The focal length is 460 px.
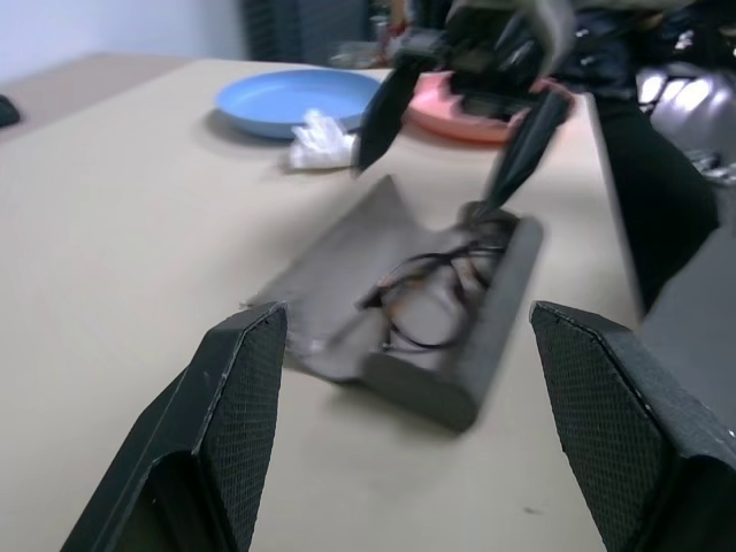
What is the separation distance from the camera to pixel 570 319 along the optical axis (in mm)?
87

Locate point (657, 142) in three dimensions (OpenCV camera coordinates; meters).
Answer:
(0.568, -0.266, 0.872)

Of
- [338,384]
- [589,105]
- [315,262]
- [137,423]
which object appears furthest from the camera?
[589,105]

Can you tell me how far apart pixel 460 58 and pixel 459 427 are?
196 millimetres

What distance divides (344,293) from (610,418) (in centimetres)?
20.2

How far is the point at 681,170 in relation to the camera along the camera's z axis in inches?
32.82

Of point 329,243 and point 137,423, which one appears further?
point 329,243

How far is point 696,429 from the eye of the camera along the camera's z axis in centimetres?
5.9

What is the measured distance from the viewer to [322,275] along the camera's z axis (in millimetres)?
267

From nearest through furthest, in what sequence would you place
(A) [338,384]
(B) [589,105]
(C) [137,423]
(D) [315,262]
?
(C) [137,423] → (A) [338,384] → (D) [315,262] → (B) [589,105]

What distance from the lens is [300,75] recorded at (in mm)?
590

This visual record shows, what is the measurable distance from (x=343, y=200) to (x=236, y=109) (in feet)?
0.757

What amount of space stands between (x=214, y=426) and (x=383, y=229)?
0.815 ft

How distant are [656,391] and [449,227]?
274 millimetres

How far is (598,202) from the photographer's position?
367 mm

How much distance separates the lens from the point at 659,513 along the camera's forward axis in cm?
6.0

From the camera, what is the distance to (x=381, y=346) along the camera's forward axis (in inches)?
9.16

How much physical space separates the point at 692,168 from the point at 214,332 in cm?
102.2

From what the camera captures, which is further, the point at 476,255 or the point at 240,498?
the point at 476,255

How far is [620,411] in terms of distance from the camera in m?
0.068

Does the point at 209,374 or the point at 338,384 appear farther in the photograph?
the point at 338,384

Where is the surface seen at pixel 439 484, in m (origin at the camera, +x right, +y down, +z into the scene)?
(0.030, 0.083, 0.180)

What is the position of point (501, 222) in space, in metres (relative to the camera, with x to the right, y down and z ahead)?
(0.086, -0.035, 0.288)
